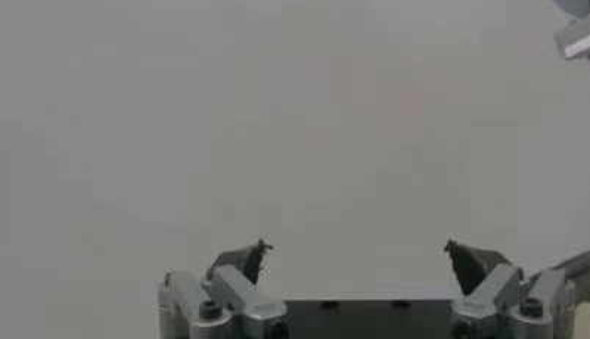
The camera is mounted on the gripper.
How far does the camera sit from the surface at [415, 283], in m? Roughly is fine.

0.63

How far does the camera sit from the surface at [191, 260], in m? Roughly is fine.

0.62

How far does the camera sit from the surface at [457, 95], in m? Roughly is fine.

0.65

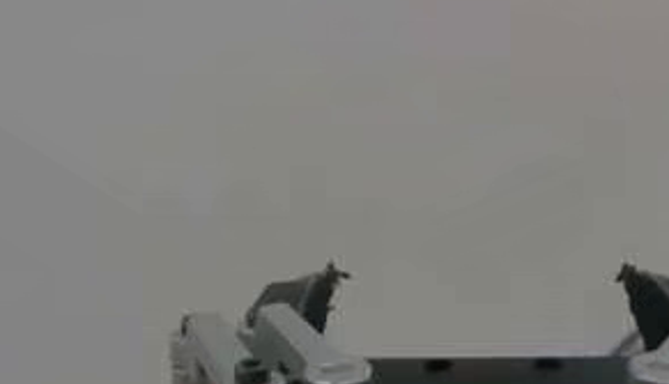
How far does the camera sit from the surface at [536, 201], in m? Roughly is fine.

0.62

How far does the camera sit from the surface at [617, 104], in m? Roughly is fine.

0.61

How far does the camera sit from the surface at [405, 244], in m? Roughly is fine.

0.62

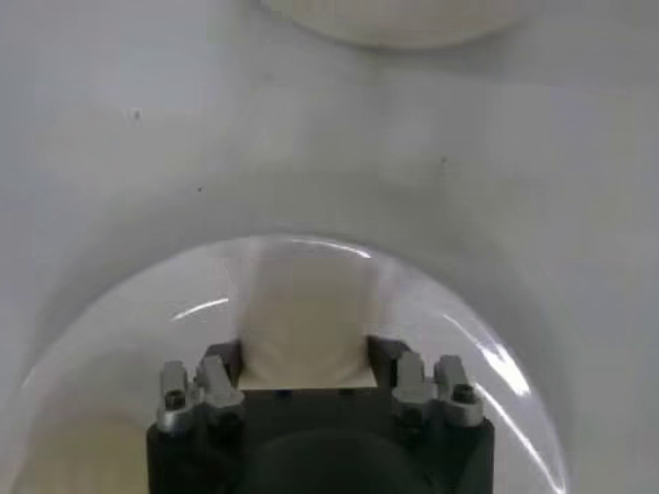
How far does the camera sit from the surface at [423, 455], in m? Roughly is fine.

0.13

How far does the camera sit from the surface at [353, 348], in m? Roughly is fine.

0.23

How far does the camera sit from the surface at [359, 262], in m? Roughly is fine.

0.25

